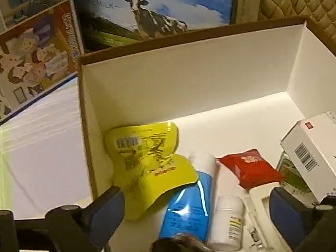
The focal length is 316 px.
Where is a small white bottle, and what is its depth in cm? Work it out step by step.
Location: (228, 221)
Edge pixels: (211, 222), (243, 224)
Size in pixels = sqrt((243 - 211)^2 + (224 - 222)^2) = 32 px
Actual size: about 2.8 cm
Depth = focal length * actual size / size in pixels = 316 * 2.8 / 32 = 27.6 cm
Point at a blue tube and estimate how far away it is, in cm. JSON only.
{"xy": [191, 207], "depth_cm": 27.9}
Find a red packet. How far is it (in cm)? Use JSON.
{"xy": [248, 167], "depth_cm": 29.8}
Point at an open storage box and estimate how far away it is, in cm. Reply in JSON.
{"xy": [185, 84], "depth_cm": 33.3}
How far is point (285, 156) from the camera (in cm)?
27.6
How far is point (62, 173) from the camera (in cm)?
31.8
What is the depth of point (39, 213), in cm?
28.5
